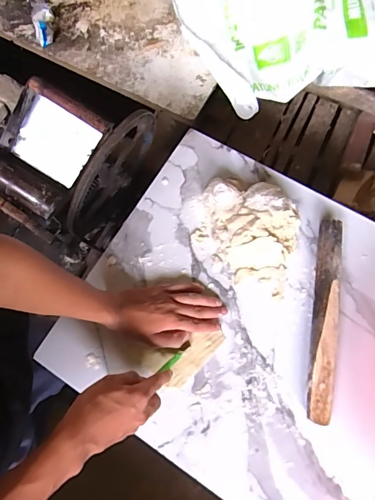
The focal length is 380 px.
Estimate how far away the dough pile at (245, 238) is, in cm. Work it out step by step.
Edges: (267, 182), (268, 298)
True size ≈ 18.9 cm
Apparent size = √((268 - 267)² + (298 - 182)²) = 116 px
Distance = focal length × true size / apparent size = 380 × 18.9 / 116 = 61.9 cm
